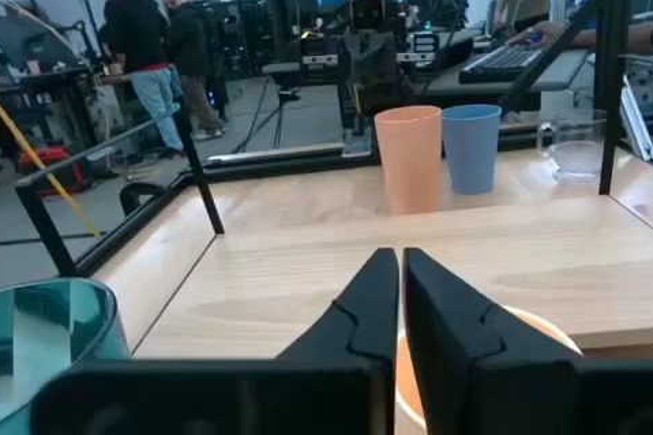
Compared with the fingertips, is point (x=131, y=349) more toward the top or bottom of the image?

Bottom

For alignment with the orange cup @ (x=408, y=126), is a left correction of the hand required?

No

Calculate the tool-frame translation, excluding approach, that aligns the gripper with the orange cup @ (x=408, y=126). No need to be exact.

0.04 metres to the right, 0.04 metres down

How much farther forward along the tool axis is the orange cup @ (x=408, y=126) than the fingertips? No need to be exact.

0.38 metres

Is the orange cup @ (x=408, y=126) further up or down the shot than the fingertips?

Up

